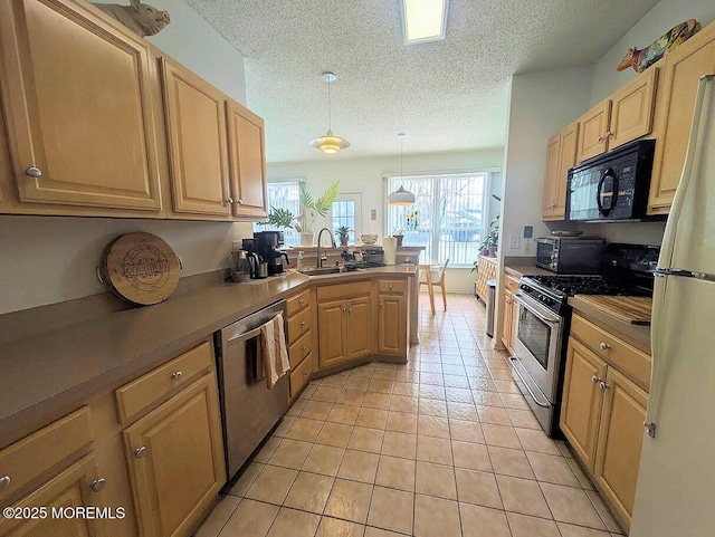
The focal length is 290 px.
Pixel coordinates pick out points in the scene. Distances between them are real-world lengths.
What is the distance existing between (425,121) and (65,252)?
12.8ft

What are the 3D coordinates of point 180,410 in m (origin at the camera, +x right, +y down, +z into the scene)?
(-0.68, 0.55, 1.12)

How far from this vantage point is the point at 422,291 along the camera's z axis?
5.79 meters

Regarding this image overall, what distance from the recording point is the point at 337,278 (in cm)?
248

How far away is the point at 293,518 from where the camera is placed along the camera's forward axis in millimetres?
1320

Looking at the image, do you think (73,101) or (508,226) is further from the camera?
(508,226)

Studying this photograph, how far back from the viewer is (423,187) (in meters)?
5.77

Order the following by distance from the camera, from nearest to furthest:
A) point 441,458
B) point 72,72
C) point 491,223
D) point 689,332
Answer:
point 689,332, point 72,72, point 441,458, point 491,223

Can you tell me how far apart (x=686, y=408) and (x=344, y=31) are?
2682 millimetres

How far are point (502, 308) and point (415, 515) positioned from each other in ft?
7.20

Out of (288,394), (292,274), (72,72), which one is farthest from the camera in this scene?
(292,274)

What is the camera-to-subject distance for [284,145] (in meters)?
5.06

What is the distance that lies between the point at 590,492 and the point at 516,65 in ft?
10.1

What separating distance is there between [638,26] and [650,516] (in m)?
2.88

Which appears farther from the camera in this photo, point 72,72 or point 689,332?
point 72,72

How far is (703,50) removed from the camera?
1274 mm

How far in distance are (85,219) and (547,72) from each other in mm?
3587

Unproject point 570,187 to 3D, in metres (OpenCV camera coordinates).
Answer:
(1.65, -0.63, 2.25)

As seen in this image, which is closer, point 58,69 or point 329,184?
point 58,69

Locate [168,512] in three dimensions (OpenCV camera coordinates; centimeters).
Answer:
(-69, 90, 107)

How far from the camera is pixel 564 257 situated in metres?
2.34

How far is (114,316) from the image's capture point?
1363mm

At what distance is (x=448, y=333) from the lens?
11.9 ft
